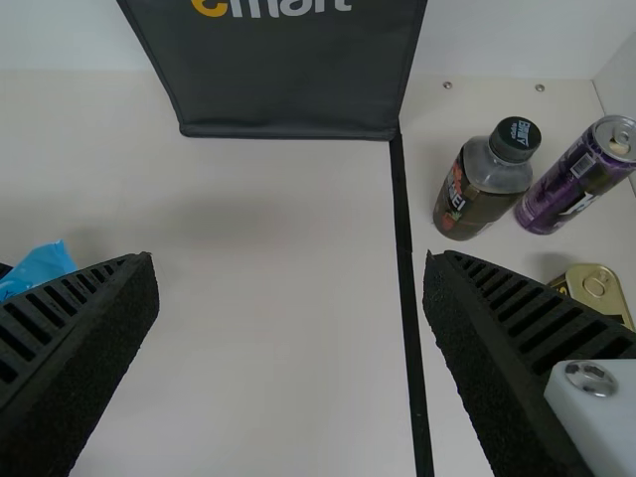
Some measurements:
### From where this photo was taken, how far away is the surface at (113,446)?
about 0.381 meters

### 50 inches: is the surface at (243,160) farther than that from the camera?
no

